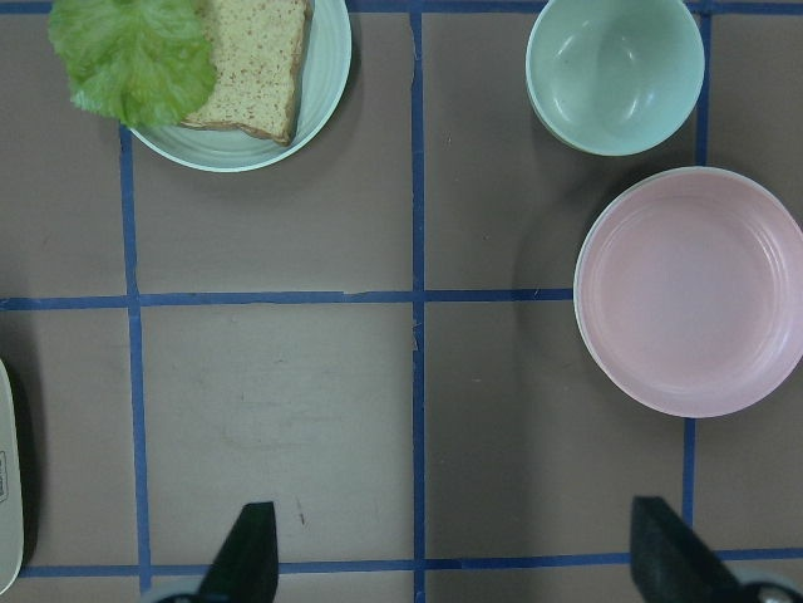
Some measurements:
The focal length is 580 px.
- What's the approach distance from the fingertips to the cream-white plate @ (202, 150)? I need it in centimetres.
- About 33.3 cm.
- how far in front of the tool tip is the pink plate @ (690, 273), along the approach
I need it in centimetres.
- About 35.0 cm.
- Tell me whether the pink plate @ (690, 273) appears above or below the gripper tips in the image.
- Above.
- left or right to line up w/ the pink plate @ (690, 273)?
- Right.
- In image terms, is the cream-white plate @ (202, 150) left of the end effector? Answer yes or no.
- Yes.
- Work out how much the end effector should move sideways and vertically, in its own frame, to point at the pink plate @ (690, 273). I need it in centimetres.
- Right by 23.1 cm, up by 4.5 cm.
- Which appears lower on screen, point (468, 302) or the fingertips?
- The fingertips.
